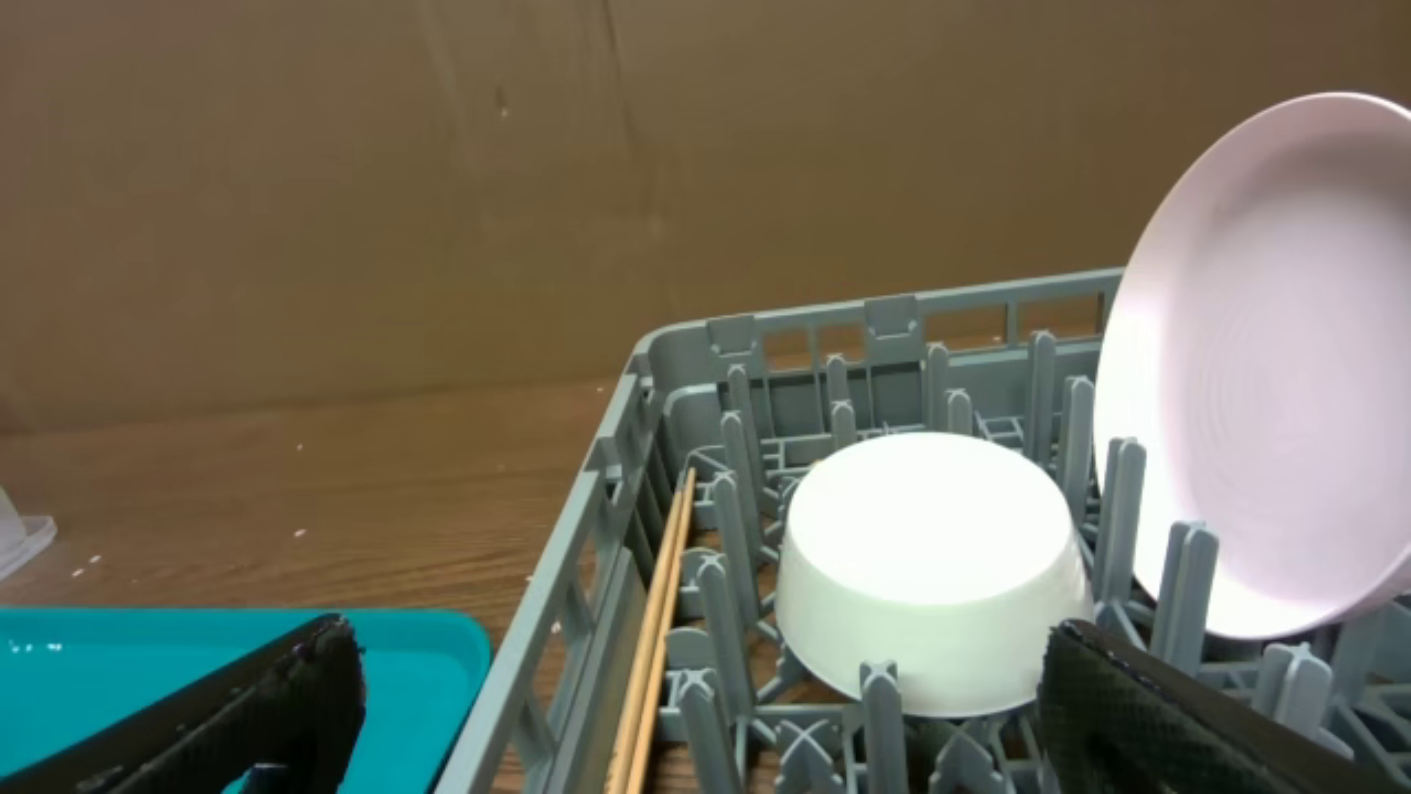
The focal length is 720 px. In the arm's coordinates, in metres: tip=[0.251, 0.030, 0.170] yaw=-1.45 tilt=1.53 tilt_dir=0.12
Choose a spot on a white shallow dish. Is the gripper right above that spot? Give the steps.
White shallow dish: pixel (1257, 367)
Spot straight below the gripper: below the picture
Offset right in the picture ≈ 0.196 m
Offset up in the picture ≈ 0.170 m
Picture right, in the arm's axes = (cos(yaw), sin(yaw)) = (cos(-1.45), sin(-1.45)) = (0.121, -0.993)
Picture up, in the arm's axes = (-sin(yaw), cos(yaw)) = (0.993, 0.121)
Move = offset right × picture right + offset up × picture up = 0.196 × (0.121, -0.993) + 0.170 × (0.993, 0.121) = (0.193, -0.174) m
Goal = tip + move = (0.251, 0.030) + (0.193, -0.174) = (0.444, -0.144) m
Distance to move = √(0.193² + (-0.174)²) = 0.260 m
Lined up (within 0.02 m)? 0.260 ≥ 0.02, so no
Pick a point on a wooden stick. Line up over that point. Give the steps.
Wooden stick: pixel (673, 585)
Spot straight below the gripper: below the picture
Offset right in the picture ≈ -0.043 m
Offset up in the picture ≈ 0.205 m
Picture right, in the arm's axes = (cos(yaw), sin(yaw)) = (cos(-1.45), sin(-1.45)) = (0.121, -0.993)
Picture up, in the arm's axes = (-sin(yaw), cos(yaw)) = (0.993, 0.121)
Move = offset right × picture right + offset up × picture up = -0.043 × (0.121, -0.993) + 0.205 × (0.993, 0.121) = (0.198, 0.068) m
Goal = tip + move = (0.251, 0.030) + (0.198, 0.068) = (0.449, 0.098) m
Distance to move = √(0.198² + 0.068²) = 0.209 m
Lined up to begin with (within 0.02 m)? 0.209 ≥ 0.02, so no
